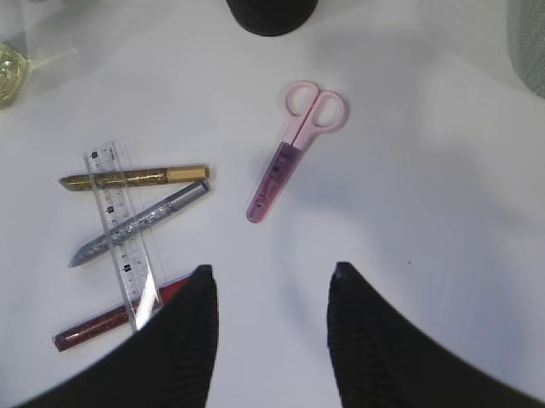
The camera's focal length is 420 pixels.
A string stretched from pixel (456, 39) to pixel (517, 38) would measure 4.3 cm.
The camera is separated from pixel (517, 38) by 31.6 cm.
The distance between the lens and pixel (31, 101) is 39.4 cm.
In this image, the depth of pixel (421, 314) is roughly 29.7 cm.
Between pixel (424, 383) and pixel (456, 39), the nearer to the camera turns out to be pixel (424, 383).
